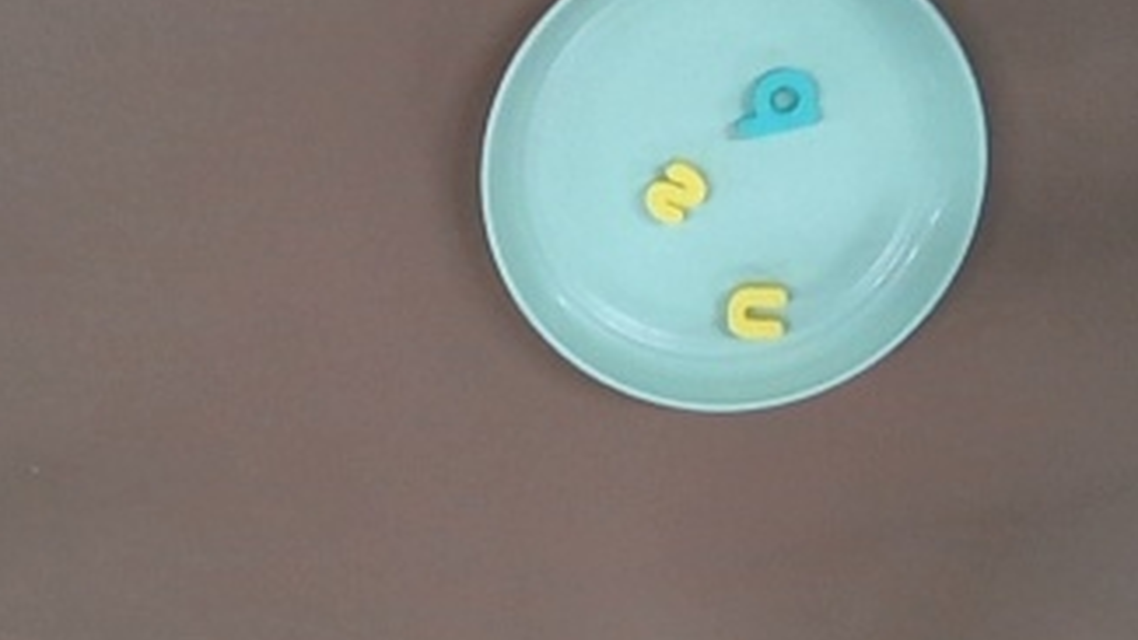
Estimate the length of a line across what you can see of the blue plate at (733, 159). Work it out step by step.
Real size ≈ 19.6 cm
Edges: (484, 167), (985, 167)
Apparent size = 985 - 484 = 501 px
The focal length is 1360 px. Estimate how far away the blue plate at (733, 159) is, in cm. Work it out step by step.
Depth = focal length * real size / apparent size = 1360 * 19.6 / 501 = 53.2 cm
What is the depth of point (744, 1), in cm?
52.5
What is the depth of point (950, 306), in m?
0.578
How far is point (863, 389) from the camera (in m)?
0.593
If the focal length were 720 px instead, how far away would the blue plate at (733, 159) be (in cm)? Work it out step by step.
Depth = focal length * real size / apparent size = 720 * 19.6 / 501 = 28.2 cm
